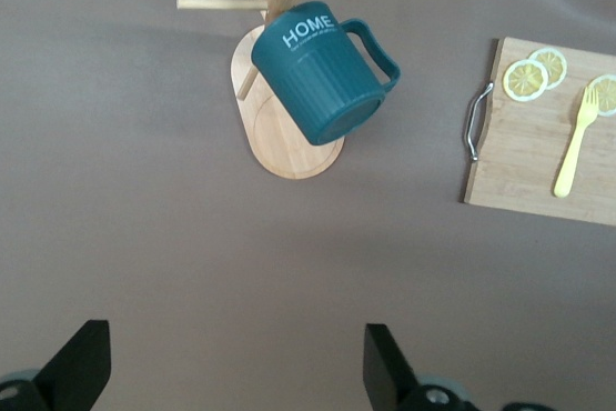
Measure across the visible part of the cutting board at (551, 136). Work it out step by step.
True span ≈ 23.6 cm
Edge pixels: (540, 213), (565, 48)
Span in the image = √((565 − 540)² + (213 − 48)²) = 167 px
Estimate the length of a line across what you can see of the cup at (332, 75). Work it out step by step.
True span ≈ 11.3 cm
Edge pixels: (284, 12), (366, 120)
Span in the image = √((366 − 284)² + (120 − 12)²) = 136 px
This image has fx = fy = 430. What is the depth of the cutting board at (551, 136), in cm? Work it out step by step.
Distance from the camera = focal length × true span / span in the image = 430 × 23.6 / 167 = 60.8 cm
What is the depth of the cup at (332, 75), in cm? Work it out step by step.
Distance from the camera = focal length × true span / span in the image = 430 × 11.3 / 136 = 35.7 cm
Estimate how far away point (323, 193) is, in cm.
62.9
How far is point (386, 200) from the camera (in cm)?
63.4
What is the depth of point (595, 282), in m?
0.663
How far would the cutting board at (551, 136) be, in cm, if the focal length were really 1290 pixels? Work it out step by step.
Distance from the camera = focal length × true span / span in the image = 1290 × 23.6 / 167 = 182.3 cm
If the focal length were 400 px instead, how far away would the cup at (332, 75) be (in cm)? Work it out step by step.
Distance from the camera = focal length × true span / span in the image = 400 × 11.3 / 136 = 33.2 cm
